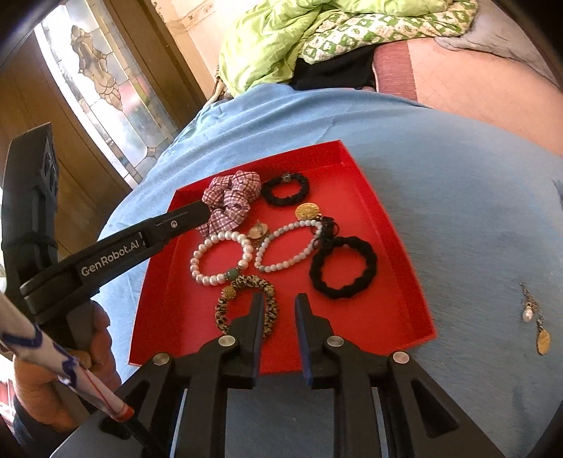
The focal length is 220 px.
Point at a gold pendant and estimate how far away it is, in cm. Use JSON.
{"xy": [307, 211], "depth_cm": 22.1}
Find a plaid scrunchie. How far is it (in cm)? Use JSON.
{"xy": [230, 197], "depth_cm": 22.9}
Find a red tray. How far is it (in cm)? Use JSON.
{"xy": [397, 253], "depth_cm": 14.6}
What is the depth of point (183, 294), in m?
0.208
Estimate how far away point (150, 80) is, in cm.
63.9
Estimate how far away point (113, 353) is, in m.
0.196
